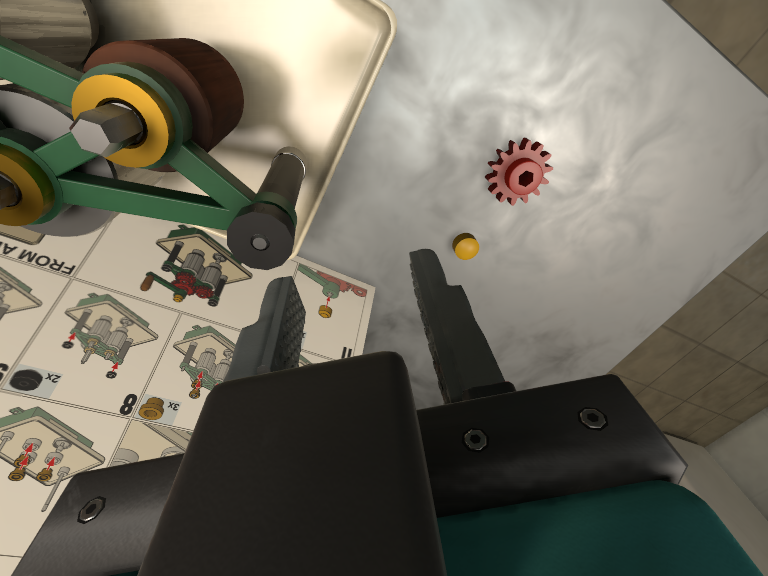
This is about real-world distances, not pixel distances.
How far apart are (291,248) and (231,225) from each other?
28mm

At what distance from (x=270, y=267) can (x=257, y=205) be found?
29 mm

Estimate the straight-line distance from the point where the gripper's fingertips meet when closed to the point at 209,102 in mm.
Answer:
109

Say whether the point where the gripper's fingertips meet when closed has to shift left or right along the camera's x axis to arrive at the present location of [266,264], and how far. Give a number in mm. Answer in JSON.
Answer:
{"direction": "left", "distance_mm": 44}

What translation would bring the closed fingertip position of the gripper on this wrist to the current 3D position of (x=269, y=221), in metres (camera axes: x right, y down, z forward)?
(-0.039, -0.028, 0.009)

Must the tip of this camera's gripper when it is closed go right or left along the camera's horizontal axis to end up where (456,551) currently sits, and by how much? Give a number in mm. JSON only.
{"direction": "right", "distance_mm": 22}

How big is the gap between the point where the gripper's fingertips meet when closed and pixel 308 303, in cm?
23.0

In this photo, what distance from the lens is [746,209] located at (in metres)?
0.417

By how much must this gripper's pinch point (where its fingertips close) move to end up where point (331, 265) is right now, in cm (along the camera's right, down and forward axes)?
(-4.5, -2.2, 25.0)

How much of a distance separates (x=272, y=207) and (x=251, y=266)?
30mm

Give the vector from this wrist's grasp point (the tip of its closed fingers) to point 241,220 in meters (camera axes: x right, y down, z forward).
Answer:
(-0.051, -0.028, 0.008)

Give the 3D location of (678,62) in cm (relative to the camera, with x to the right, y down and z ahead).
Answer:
(25.5, -19.5, 32.7)

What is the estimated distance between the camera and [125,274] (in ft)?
1.024

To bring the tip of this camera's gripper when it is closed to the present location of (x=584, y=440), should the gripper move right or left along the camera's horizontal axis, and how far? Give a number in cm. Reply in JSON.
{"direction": "right", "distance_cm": 4.6}

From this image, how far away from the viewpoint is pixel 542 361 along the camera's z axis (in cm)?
52.6

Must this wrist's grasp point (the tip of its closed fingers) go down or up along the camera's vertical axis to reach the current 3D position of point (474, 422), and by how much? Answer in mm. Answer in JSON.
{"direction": "down", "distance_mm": 27}

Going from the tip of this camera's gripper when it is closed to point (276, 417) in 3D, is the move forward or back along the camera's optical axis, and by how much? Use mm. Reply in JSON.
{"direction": "back", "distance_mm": 108}

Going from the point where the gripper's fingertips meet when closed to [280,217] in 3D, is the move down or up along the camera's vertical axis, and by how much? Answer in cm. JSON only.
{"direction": "up", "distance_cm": 3.0}

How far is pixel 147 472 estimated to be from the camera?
0.074 meters

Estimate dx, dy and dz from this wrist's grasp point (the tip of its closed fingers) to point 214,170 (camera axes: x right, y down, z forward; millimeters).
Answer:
(-64, -51, 11)
